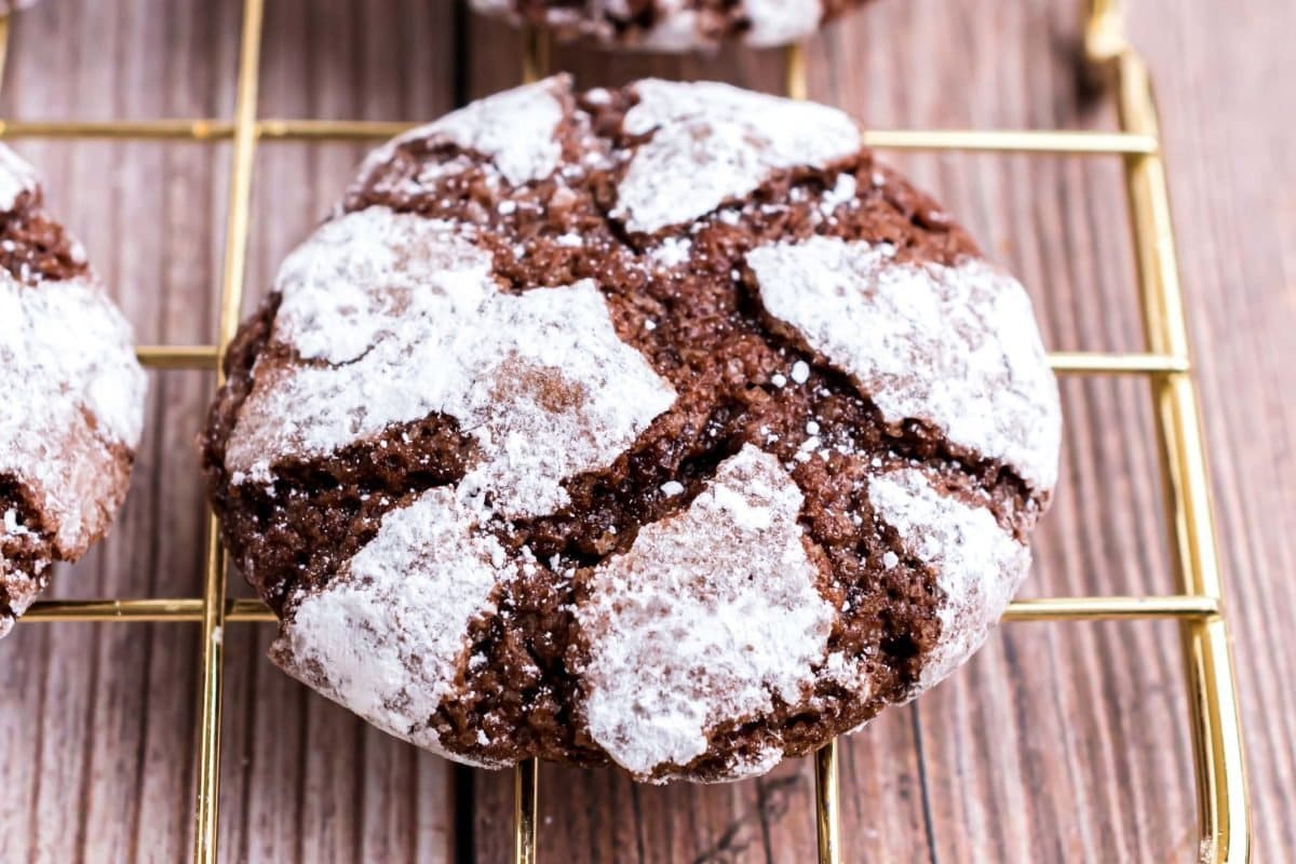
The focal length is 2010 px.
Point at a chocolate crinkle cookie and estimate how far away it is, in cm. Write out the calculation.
Location: (630, 434)
Endpoints: (208, 454), (1057, 415)
Size in pixels = √((1057 − 208)² + (454 − 415)²) = 850 px
Physical size ≈ 6.4 cm
Distance = focal length × physical size ÷ size in pixels = 2010 × 6.4 ÷ 850 = 15.1 cm
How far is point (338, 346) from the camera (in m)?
0.154
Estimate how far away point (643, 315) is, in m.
0.154
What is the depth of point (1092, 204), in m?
0.195
